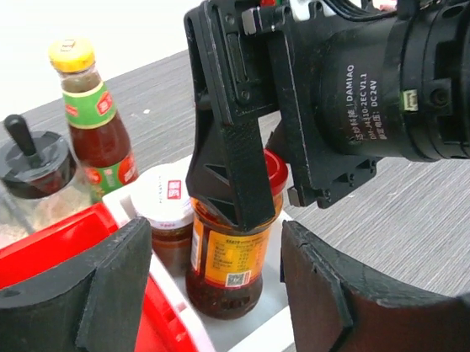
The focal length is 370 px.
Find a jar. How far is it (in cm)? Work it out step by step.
Pixel: (225, 282)
Endpoints: (194, 222), (268, 240)
Apparent size = √((268 - 194)² + (240 - 222)²) = 76 px
True size ≈ 5.2 cm
Depth = focal length × true size / apparent size = 370 × 5.2 / 76 = 25.3 cm
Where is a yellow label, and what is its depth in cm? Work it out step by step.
Pixel: (235, 252)
Endpoints: (206, 258), (264, 258)
Apparent size = 264 - 206 = 58 px
True size ≈ 4.1 cm
Depth = focal length × true size / apparent size = 370 × 4.1 / 58 = 26.2 cm
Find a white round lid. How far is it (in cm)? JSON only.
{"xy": [160, 195], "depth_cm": 29.3}
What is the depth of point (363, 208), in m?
0.41
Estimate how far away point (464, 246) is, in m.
0.38
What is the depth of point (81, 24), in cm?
51.7
